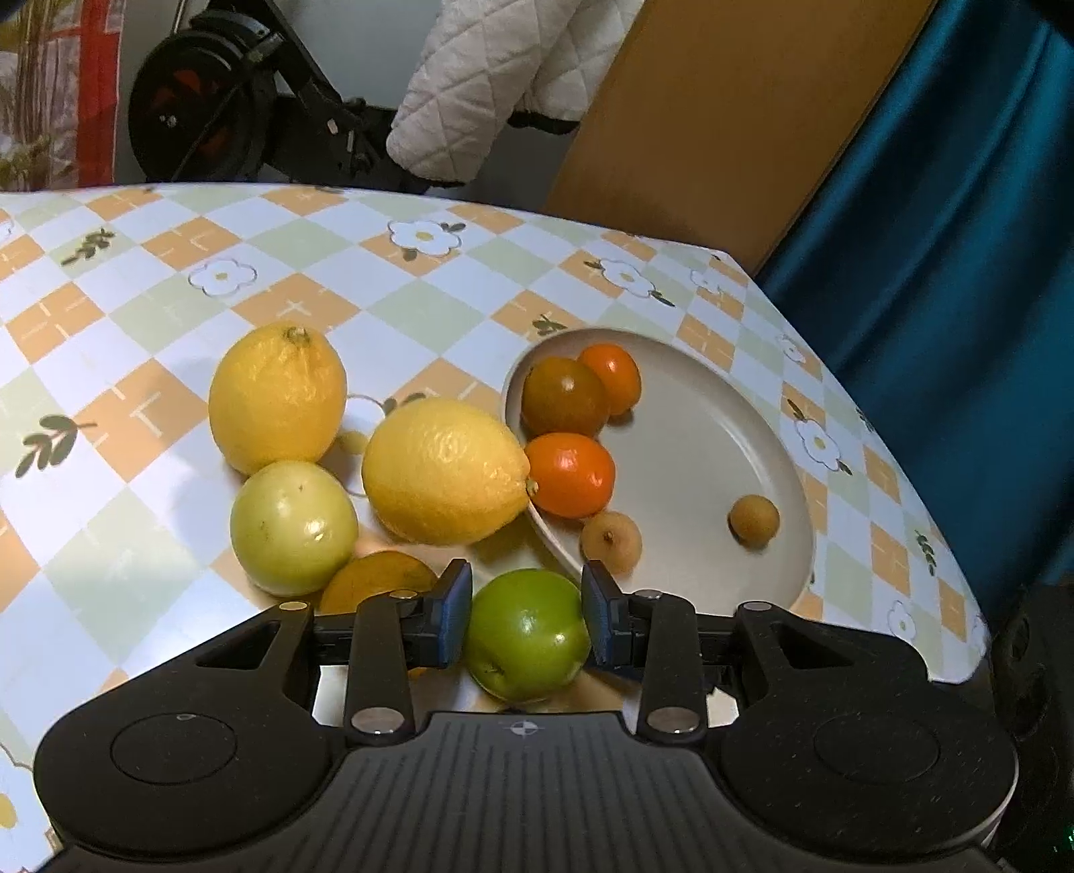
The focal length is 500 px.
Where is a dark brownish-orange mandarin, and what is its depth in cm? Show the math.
Position in the image: (564, 397)
Endpoints: (521, 397), (605, 397)
Size in pixels = 605 - 521 = 84 px
Actual size ≈ 4.0 cm
Depth = focal length · actual size / size in pixels = 500 · 4.0 / 84 = 23.8 cm
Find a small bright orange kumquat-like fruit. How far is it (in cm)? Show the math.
Position in the image: (613, 378)
Endpoints: (597, 344), (632, 408)
Size in pixels = √((632 - 597)² + (408 - 344)²) = 73 px
Actual size ≈ 4.0 cm
Depth = focal length · actual size / size in pixels = 500 · 4.0 / 73 = 27.4 cm
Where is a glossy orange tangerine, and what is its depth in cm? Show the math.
Position in the image: (571, 474)
Endpoints: (570, 432), (570, 520)
Size in pixels = 520 - 432 = 88 px
Actual size ≈ 3.7 cm
Depth = focal length · actual size / size in pixels = 500 · 3.7 / 88 = 21.0 cm
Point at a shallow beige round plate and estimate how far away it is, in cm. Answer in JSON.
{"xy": [712, 430], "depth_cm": 30.3}
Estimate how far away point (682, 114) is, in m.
0.484
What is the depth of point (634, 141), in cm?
52.4
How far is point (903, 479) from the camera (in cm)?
40.9
